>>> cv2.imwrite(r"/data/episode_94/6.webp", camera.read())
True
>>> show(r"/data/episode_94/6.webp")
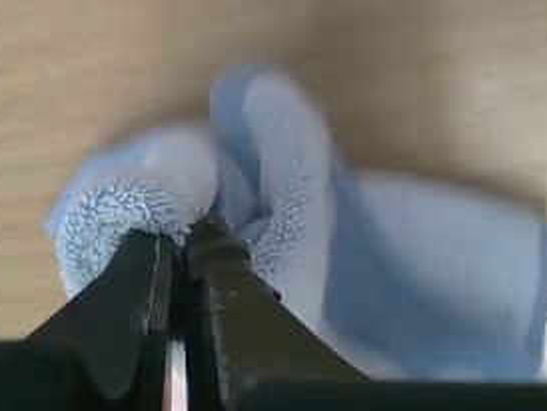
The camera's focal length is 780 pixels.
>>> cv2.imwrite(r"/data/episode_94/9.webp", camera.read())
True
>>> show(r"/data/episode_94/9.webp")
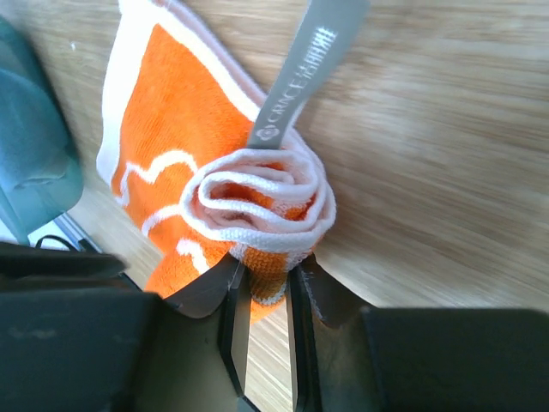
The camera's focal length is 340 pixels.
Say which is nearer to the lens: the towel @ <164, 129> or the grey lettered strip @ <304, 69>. The grey lettered strip.
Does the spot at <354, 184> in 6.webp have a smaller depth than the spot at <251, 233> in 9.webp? No.
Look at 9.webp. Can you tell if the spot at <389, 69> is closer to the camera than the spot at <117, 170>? Yes.
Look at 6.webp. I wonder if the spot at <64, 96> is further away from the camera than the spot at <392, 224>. Yes.
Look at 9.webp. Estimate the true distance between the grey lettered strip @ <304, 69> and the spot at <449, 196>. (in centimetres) Around 6 centimeters.
